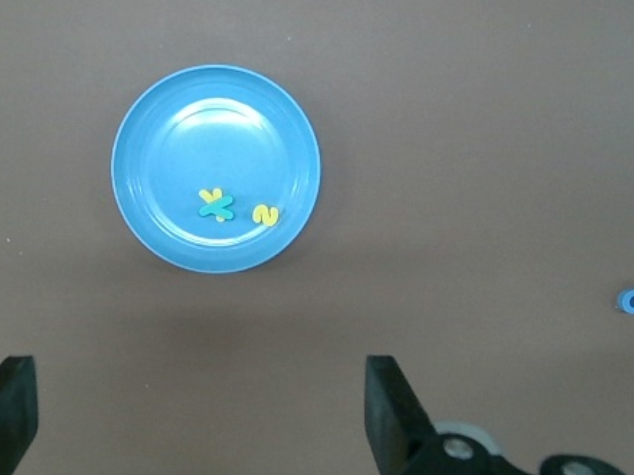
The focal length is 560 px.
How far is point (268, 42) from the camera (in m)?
0.545
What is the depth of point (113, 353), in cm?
55.9
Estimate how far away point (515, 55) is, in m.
0.545
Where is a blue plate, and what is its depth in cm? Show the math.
Pixel: (215, 154)
Edges: (111, 169), (319, 169)
Apparent span = 319 - 111 = 208 px
Physical span: about 19.6 cm
Distance = focal length * physical span / apparent span = 560 * 19.6 / 208 = 52.8 cm
